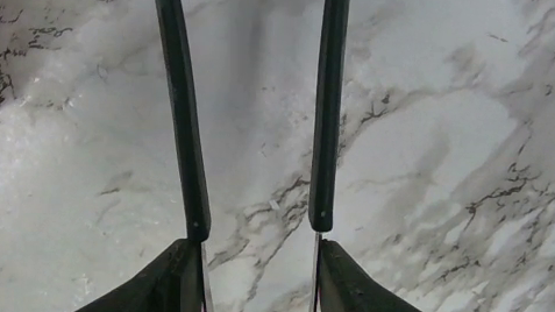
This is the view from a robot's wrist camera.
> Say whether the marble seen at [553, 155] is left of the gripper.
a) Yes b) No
b)
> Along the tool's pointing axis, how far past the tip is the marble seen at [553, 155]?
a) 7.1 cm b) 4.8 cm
a)
